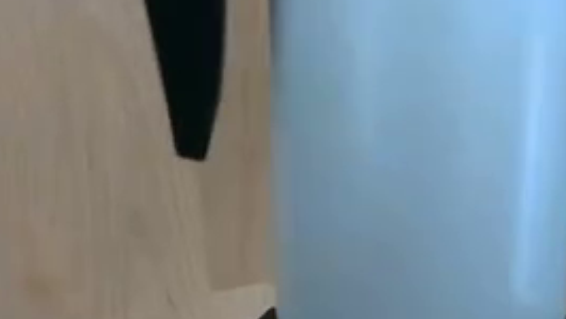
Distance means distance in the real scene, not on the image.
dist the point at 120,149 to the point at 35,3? 8.3 centimetres
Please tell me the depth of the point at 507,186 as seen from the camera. 7.2 centimetres
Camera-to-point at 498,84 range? 7.0 centimetres
